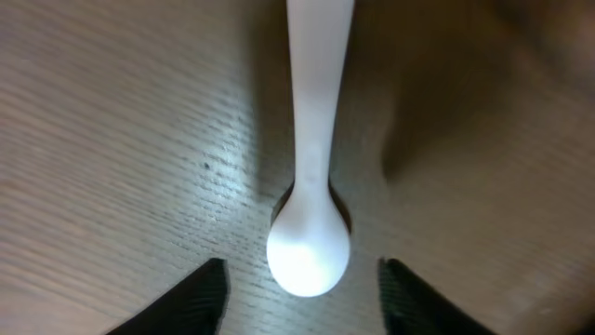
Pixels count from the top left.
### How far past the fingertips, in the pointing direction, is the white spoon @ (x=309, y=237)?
0.6 inches.

